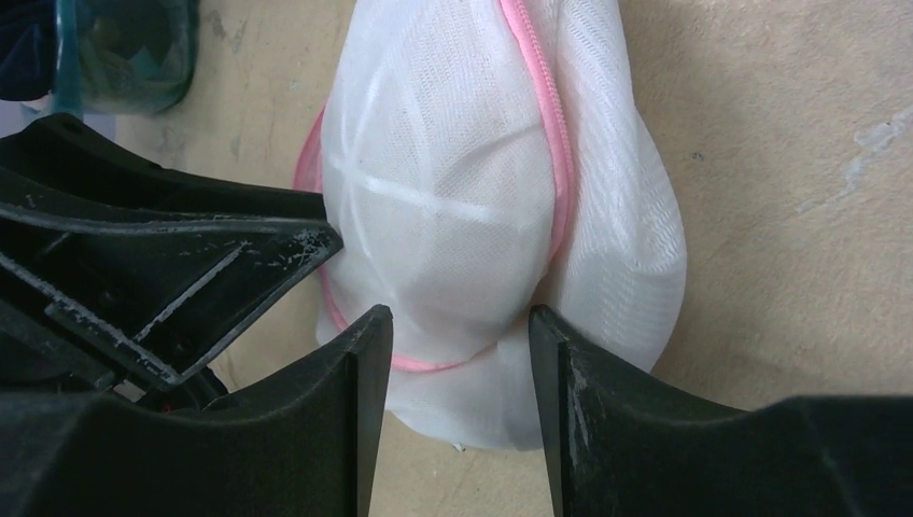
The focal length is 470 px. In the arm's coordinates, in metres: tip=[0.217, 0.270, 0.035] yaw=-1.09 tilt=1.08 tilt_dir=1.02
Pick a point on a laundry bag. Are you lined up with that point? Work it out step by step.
Laundry bag: pixel (480, 161)
Spot straight below the gripper: (460, 314)
Error right in the picture ≈ 0.024 m
Error up in the picture ≈ 0.043 m
Picture right, in the arm's axes = (cos(yaw), sin(yaw)) = (cos(-1.09), sin(-1.09)) = (0.462, -0.887)
Picture up, in the arm's axes = (-sin(yaw), cos(yaw)) = (0.887, 0.462)
Move = error right × picture right + error up × picture up = 0.024 × (0.462, -0.887) + 0.043 × (0.887, 0.462) = (0.049, -0.001) m
New position = tip + move = (0.217, 0.270) + (0.049, -0.001) = (0.266, 0.269) m
Length of the move = √(0.049² + (-0.001)²) = 0.049 m
Lined up (within 0.02 m)? 0.049 ≥ 0.02, so no
